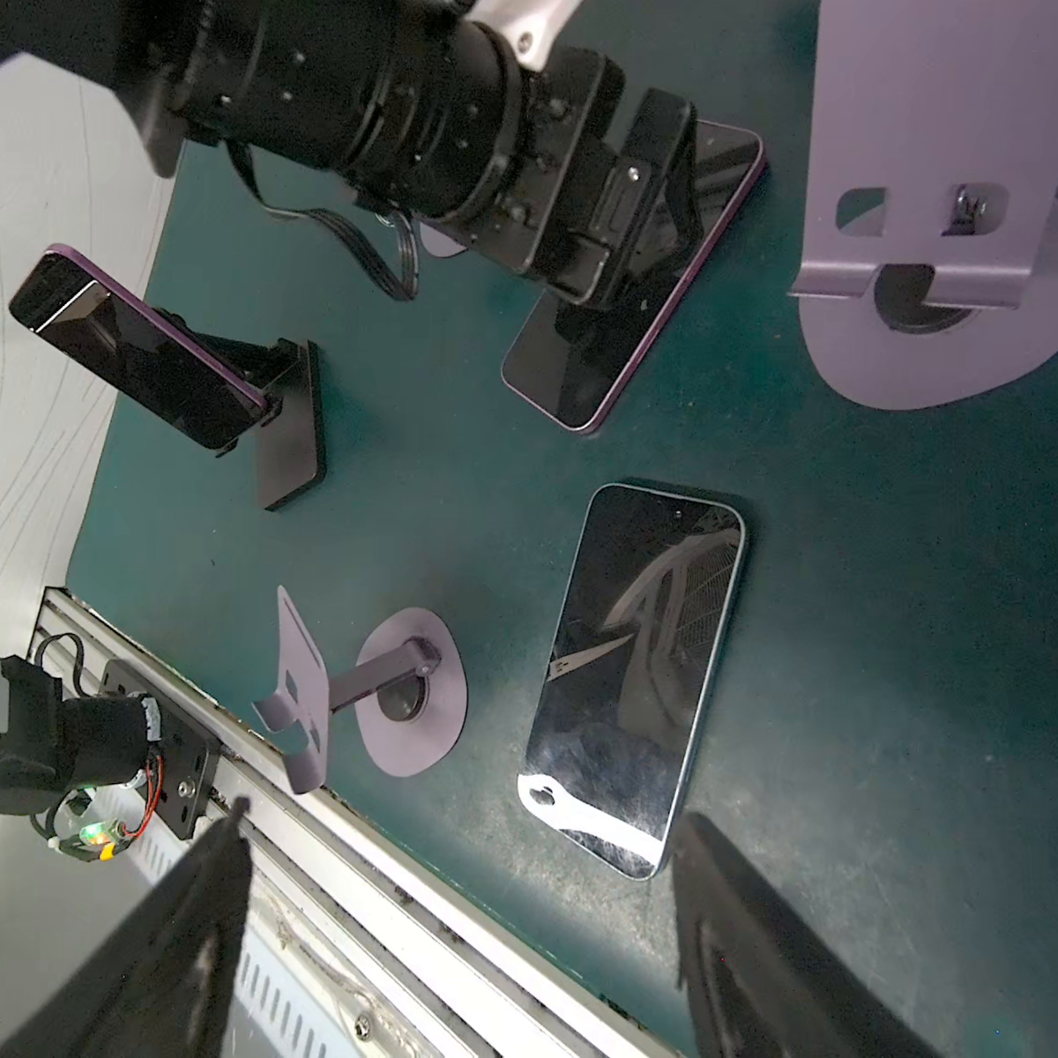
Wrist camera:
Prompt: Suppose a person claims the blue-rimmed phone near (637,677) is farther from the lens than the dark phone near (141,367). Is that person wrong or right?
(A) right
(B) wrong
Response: B

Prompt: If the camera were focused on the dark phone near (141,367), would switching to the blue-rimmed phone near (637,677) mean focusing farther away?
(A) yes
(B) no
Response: B

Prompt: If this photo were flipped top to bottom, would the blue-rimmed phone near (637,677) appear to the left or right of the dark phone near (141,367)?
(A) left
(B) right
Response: B

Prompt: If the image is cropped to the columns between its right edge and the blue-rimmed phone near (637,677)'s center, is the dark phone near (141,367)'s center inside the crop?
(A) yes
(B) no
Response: B

